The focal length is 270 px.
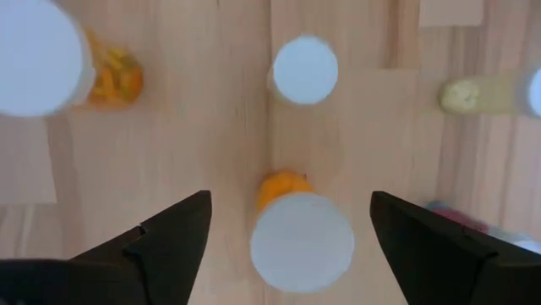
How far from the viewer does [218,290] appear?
0.185 meters

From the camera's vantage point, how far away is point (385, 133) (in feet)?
0.581

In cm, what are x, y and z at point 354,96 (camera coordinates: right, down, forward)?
(5.4, -3.6, 17.2)

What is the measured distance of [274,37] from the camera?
16.4 centimetres

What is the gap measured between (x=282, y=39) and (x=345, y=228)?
0.114 m

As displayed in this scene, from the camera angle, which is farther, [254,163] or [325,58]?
[254,163]

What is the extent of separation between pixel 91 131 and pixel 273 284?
139 mm

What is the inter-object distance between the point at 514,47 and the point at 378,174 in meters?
0.119

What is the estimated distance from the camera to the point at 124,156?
0.552ft

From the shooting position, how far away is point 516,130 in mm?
183

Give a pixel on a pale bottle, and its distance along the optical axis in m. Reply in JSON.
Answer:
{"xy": [478, 93], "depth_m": 0.154}

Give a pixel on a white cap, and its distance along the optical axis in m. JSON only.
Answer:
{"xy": [302, 241], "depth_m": 0.113}

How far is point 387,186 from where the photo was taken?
183 millimetres

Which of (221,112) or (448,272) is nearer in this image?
(448,272)

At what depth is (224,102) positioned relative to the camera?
0.550 ft

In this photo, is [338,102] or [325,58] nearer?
[325,58]

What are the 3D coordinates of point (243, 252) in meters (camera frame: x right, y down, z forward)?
(-0.017, 0.066, 0.182)

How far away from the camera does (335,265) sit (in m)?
0.117

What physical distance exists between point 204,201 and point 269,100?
0.299 feet
